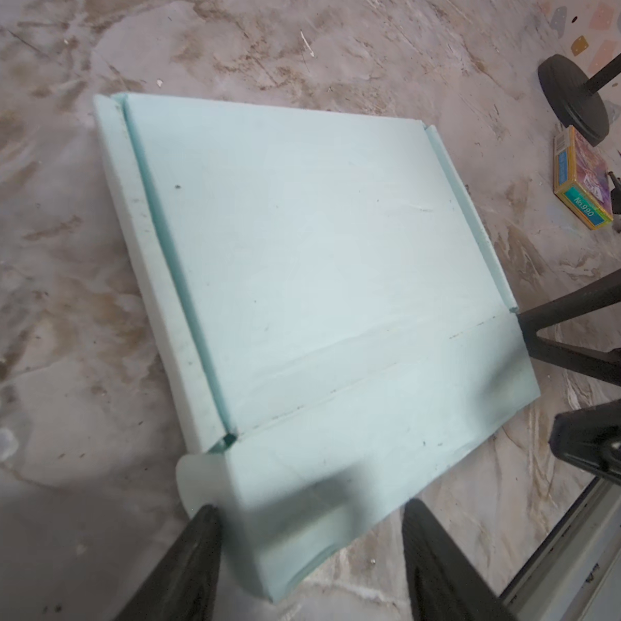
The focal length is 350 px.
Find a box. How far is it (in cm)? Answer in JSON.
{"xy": [581, 188], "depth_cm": 32.3}
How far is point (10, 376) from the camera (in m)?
0.11
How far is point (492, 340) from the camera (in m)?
0.16
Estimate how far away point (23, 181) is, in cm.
12.4
